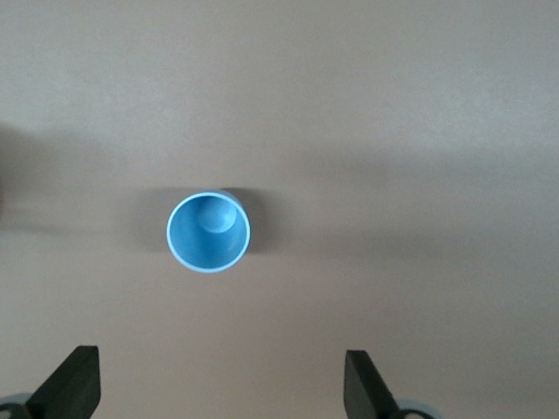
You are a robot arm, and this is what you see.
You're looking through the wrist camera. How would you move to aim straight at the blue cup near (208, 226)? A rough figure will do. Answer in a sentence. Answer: Jog 4 cm to the left and 2 cm up.
